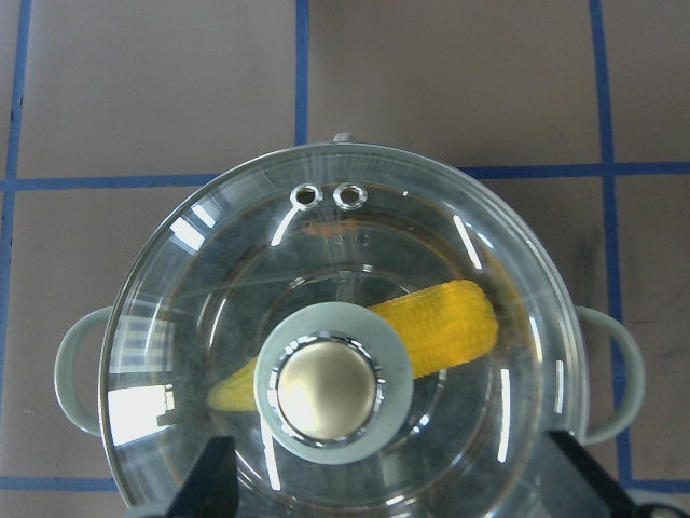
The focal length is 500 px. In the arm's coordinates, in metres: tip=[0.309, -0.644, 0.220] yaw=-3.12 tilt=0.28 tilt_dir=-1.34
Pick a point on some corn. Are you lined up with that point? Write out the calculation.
Corn: pixel (444, 323)
Spot straight below the gripper: (384, 422)
Error right in the picture ≈ 0.036 m
Error up in the picture ≈ 0.043 m
Picture right, in the arm's axes = (cos(yaw), sin(yaw)) = (cos(-3.12), sin(-3.12)) = (-1.000, -0.022)
Picture up, in the arm's axes = (-sin(yaw), cos(yaw)) = (0.022, -1.000)
Move = error right * picture right + error up * picture up = 0.036 * (-1.000, -0.022) + 0.043 * (0.022, -1.000) = (-0.035, -0.044) m
New position = tip + move = (0.309, -0.644) + (-0.035, -0.044) = (0.274, -0.688) m
Distance to move = sqrt((-0.035)^2 + (-0.044)^2) = 0.056 m
Lined up (within 0.02 m)? 0.056 >= 0.02, so no
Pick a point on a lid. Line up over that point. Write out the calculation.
Lid: pixel (317, 232)
Spot straight below the gripper: (384, 422)
Error right in the picture ≈ -0.039 m
Error up in the picture ≈ 0.103 m
Picture right, in the arm's axes = (cos(yaw), sin(yaw)) = (cos(-3.12), sin(-3.12)) = (-1.000, -0.022)
Picture up, in the arm's axes = (-sin(yaw), cos(yaw)) = (0.022, -1.000)
Move = error right * picture right + error up * picture up = -0.039 * (-1.000, -0.022) + 0.103 * (0.022, -1.000) = (0.041, -0.102) m
New position = tip + move = (0.309, -0.644) + (0.041, -0.102) = (0.350, -0.746) m
Distance to move = sqrt(0.041^2 + (-0.102)^2) = 0.110 m
Lined up already (within 0.02 m)? 0.110 >= 0.02, so no
